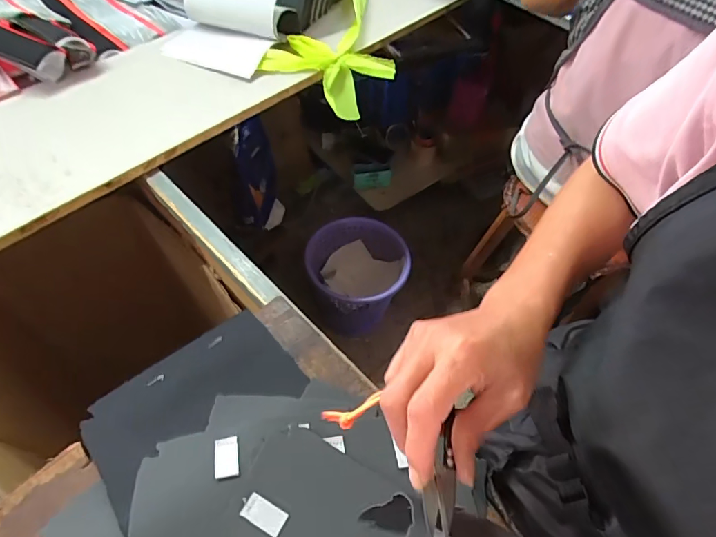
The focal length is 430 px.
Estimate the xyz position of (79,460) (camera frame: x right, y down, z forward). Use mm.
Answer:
(-264, 182, 408)

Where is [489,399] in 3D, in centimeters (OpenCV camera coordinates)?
(7.2, 7.1, 23.5)

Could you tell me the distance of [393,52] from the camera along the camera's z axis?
1.265 m

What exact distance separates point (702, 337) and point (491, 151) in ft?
4.704

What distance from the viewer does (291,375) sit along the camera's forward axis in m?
0.462

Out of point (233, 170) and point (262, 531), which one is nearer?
point (262, 531)

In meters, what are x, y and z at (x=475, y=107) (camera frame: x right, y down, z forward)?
(0.404, -0.555, 1.487)

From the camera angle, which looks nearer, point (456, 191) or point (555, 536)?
point (555, 536)

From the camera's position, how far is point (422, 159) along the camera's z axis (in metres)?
1.464

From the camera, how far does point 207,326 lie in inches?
41.83

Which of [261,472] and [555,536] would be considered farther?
[261,472]

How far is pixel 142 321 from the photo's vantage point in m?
0.975

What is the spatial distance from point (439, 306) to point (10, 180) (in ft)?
3.901

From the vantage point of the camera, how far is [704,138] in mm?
229

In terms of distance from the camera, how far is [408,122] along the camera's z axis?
1.454m

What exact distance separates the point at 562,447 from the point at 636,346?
0.158m

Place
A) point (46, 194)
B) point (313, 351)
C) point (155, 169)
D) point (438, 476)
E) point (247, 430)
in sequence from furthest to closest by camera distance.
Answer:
point (155, 169) → point (46, 194) → point (313, 351) → point (247, 430) → point (438, 476)

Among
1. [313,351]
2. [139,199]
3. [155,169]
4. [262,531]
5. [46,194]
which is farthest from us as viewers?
[139,199]

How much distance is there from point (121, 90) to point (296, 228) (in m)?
0.710

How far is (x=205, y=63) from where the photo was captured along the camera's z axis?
0.884m

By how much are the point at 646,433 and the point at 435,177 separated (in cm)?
132.5

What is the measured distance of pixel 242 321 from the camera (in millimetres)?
495

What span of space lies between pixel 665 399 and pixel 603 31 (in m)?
0.621
